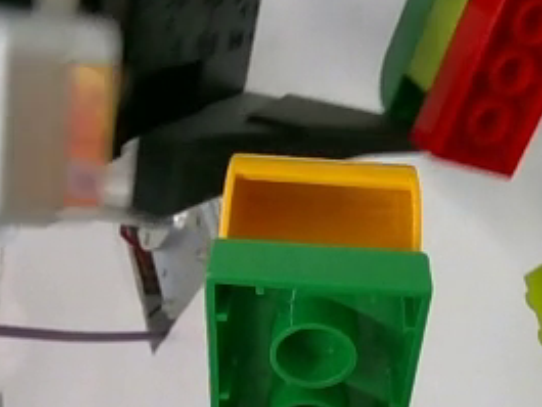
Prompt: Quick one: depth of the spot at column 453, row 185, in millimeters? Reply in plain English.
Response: In this image, the depth of the spot at column 453, row 185 is roughly 379 millimetres.

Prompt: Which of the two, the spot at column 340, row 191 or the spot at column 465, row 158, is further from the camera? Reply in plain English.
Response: Checking the spot at column 340, row 191 against the spot at column 465, row 158, the farther from the camera turns out to be the spot at column 465, row 158.

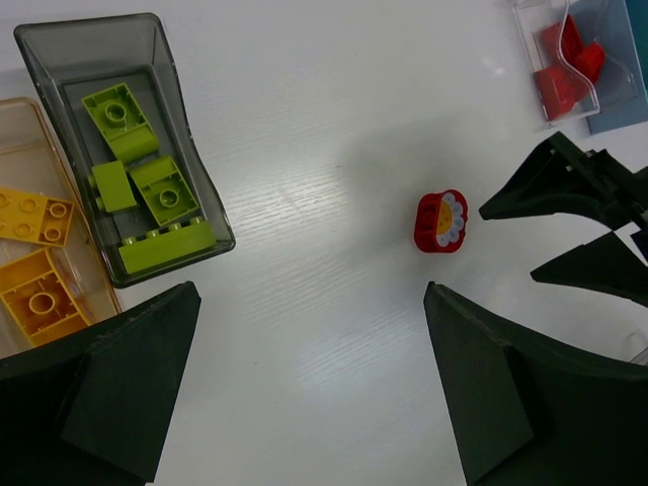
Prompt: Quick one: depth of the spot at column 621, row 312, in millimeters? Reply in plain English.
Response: In this image, the depth of the spot at column 621, row 312 is roughly 548 millimetres.

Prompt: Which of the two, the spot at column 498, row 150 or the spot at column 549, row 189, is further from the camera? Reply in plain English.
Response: Checking the spot at column 498, row 150 against the spot at column 549, row 189, the farther from the camera turns out to be the spot at column 498, row 150.

